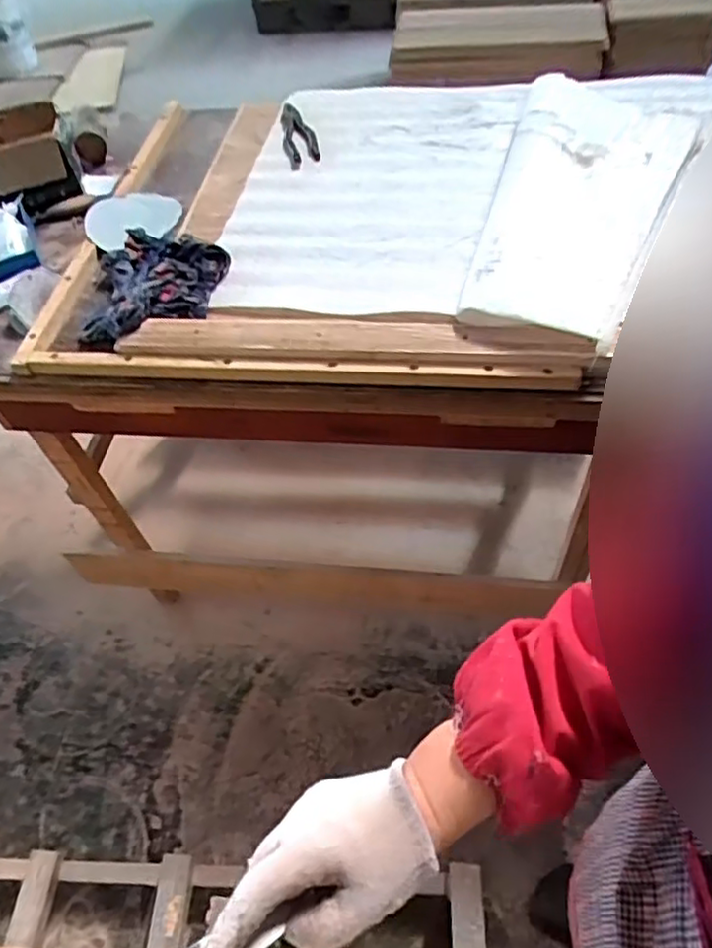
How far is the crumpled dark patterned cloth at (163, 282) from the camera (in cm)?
90.2
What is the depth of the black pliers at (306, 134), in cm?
115.3
